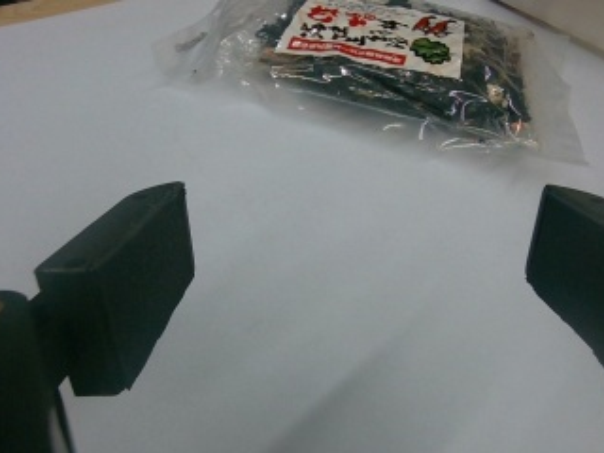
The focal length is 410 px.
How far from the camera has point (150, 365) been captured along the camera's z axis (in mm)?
157

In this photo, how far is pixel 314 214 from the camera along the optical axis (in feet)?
0.681

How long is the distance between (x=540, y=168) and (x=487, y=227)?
6.9 cm

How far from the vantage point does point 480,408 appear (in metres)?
0.150

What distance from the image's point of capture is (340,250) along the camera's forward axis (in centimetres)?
19.4

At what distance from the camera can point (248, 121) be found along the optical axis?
252 mm

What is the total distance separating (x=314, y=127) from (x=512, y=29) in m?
0.205

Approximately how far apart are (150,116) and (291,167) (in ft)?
0.303

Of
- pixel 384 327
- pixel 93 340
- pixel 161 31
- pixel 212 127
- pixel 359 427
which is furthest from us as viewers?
pixel 161 31

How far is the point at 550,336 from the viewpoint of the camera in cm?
17.1

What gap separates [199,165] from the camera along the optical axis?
0.226 meters

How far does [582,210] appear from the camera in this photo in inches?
3.05

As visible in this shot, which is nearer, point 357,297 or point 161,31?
point 357,297

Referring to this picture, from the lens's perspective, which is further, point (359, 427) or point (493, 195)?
point (493, 195)

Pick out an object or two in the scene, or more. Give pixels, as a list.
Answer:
- clear bag (387,65)

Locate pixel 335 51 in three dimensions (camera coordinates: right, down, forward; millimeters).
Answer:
(22, -113, 263)

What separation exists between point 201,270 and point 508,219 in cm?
16.0

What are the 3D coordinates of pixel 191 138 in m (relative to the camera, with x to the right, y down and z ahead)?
(-0.062, -0.050, 0.239)
